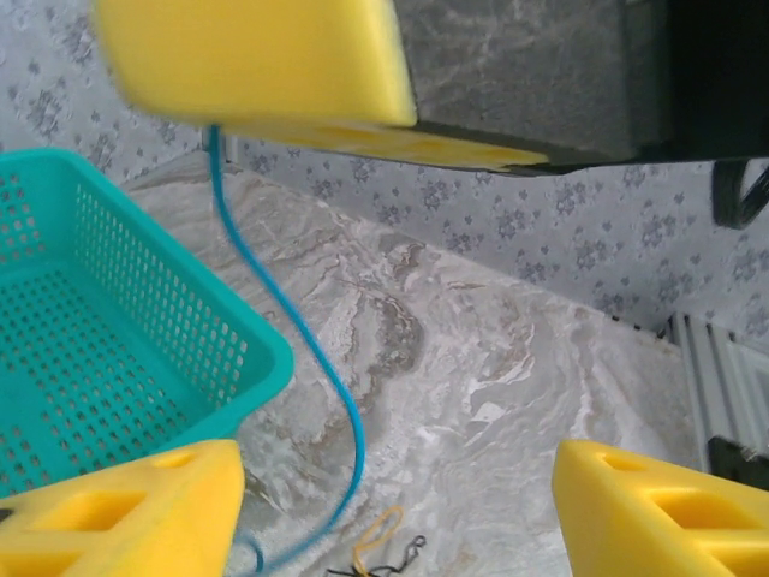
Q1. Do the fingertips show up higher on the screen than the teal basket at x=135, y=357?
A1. no

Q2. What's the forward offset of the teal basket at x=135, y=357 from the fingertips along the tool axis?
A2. 263 millimeters

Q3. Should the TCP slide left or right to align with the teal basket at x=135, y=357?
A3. left

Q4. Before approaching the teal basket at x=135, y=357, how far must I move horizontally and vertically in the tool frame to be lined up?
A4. left 221 millimeters, down 152 millimeters

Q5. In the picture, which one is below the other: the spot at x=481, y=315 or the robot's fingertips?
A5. the robot's fingertips

